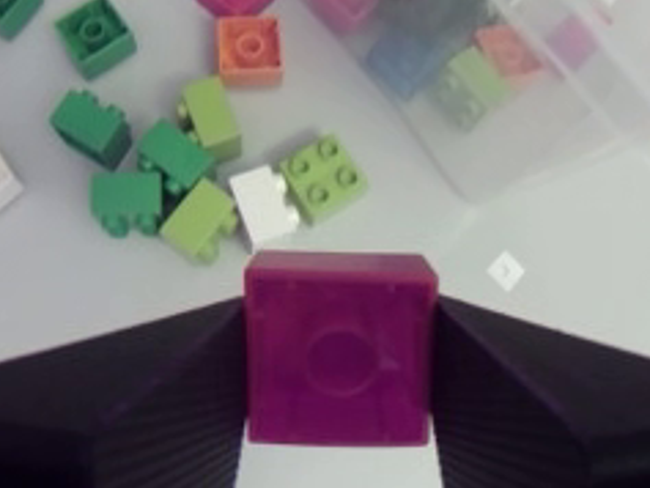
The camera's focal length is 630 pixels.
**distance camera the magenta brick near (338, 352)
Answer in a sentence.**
The magenta brick near (338, 352) appears at a camera distance of 4in.

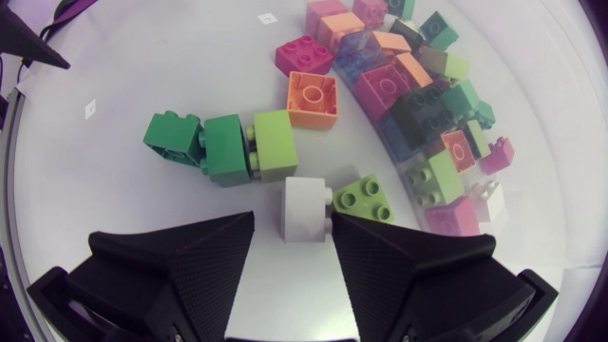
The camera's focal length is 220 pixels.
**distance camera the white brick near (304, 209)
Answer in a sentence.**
The white brick near (304, 209) appears at a camera distance of 4in.

